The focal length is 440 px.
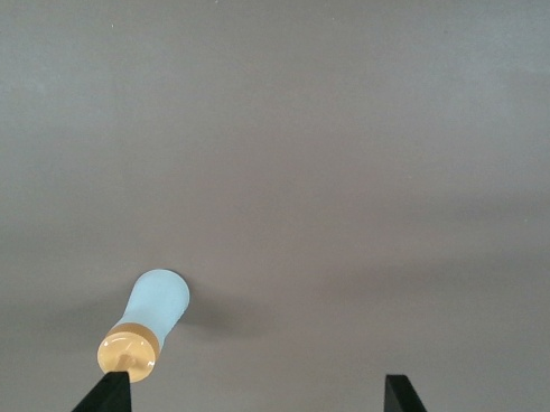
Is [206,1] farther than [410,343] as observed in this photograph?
No

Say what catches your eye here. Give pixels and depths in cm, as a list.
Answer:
- sauce (147,318): 43.0 cm

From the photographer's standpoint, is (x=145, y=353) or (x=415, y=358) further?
(x=415, y=358)

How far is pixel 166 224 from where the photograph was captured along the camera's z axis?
0.535 meters

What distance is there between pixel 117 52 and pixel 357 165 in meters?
0.305

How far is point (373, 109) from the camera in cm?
51.3

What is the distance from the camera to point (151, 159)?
521 millimetres

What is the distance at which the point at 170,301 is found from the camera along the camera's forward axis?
0.489 metres

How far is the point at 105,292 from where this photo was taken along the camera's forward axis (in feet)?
1.807

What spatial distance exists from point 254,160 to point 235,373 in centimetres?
28.5

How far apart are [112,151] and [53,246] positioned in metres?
0.143

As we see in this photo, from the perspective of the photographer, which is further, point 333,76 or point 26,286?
point 26,286

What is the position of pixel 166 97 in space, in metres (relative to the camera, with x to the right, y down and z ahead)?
(-0.125, -0.124, 0.509)

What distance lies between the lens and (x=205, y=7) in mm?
491

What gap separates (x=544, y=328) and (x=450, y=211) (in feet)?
0.721

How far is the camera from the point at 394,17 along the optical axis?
0.495 m

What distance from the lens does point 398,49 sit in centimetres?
50.1

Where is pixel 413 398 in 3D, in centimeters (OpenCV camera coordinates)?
(4.1, 5.7, 12.4)
